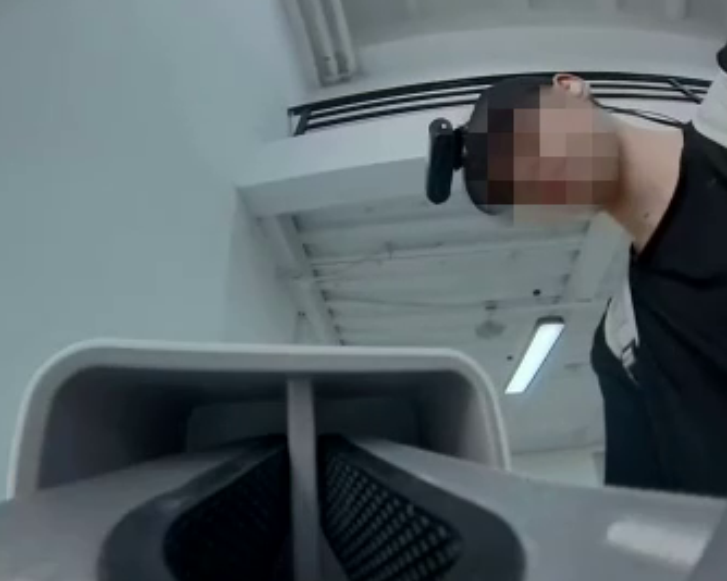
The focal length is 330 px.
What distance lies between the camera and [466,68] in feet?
8.87

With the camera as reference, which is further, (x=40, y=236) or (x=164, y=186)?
(x=164, y=186)

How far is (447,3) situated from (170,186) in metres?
3.71

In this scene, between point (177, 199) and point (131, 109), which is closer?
point (131, 109)

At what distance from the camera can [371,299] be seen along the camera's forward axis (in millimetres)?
2390

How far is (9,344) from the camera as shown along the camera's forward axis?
41.9 cm

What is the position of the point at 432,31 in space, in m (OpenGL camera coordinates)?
(0.791, 2.549, -2.779)

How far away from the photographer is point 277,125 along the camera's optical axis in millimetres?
1931

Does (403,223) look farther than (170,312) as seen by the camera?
Yes

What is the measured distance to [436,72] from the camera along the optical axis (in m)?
2.73

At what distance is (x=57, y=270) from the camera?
539mm

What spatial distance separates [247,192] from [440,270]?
4.284 feet

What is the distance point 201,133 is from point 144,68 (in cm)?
35.4

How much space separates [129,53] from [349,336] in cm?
242.8

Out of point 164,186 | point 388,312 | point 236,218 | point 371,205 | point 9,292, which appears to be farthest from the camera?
point 388,312

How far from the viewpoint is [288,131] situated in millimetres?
2156

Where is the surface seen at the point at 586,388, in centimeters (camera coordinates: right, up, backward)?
(237.6, -103.4, -323.1)

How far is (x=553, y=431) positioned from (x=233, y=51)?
17.075ft

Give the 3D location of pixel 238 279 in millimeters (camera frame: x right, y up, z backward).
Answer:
(-555, 45, -1392)

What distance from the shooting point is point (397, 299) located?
2.37 meters

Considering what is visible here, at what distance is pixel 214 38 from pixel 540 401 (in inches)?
164.91

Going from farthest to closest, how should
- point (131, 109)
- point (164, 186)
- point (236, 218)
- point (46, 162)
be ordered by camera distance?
point (236, 218) → point (164, 186) → point (131, 109) → point (46, 162)

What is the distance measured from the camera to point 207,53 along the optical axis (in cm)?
113.3
